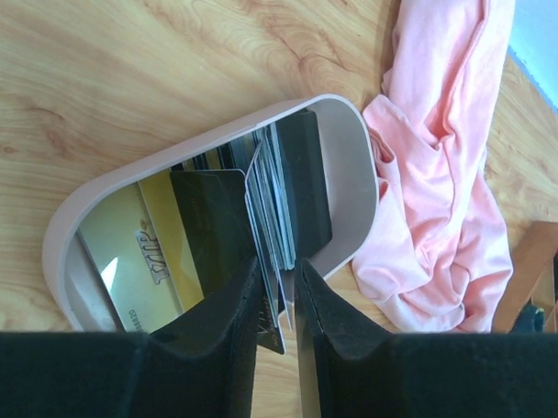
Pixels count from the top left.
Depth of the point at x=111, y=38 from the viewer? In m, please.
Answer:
0.184 m
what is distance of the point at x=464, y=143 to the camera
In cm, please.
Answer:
32.7 cm
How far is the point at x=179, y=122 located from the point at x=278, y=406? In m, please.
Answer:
0.207 m
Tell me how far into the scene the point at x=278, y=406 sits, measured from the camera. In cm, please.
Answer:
28.0 cm
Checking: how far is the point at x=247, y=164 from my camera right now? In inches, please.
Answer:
8.3 in
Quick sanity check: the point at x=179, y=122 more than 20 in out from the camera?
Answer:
no
